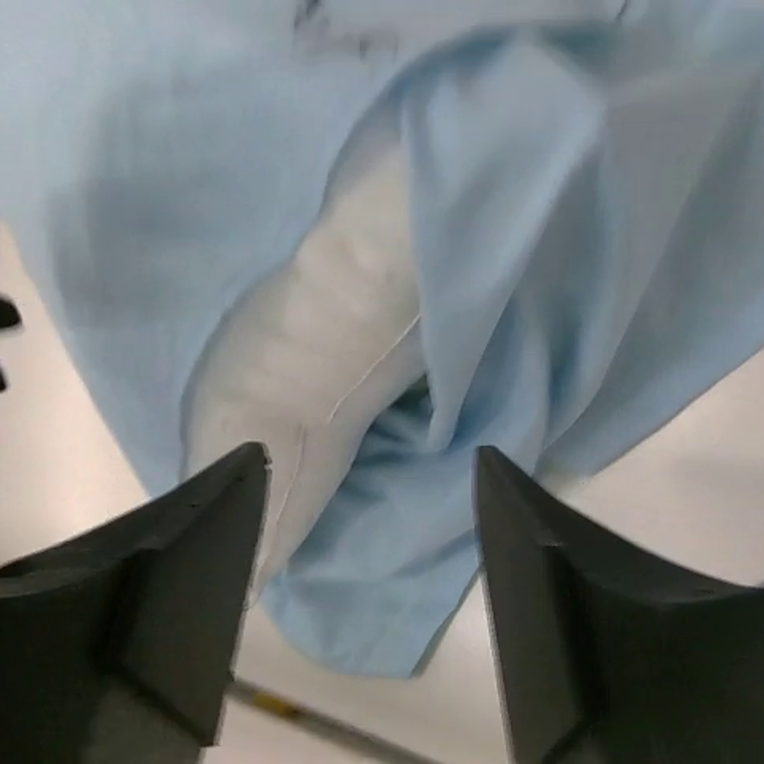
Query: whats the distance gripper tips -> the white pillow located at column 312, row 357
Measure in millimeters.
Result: Around 169 mm
